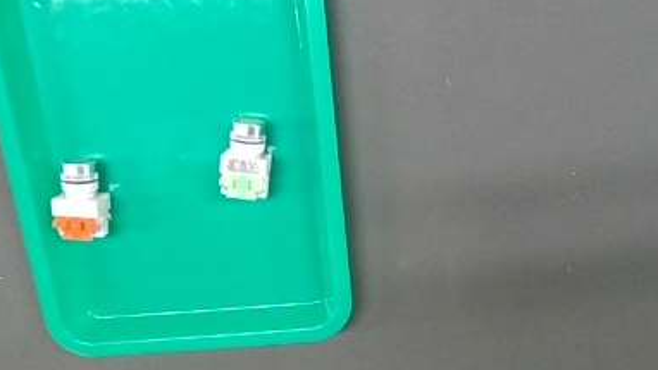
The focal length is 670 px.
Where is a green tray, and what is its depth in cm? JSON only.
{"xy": [124, 49], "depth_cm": 53.1}
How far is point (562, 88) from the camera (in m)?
0.547
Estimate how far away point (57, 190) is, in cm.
56.0
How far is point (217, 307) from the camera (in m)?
0.599
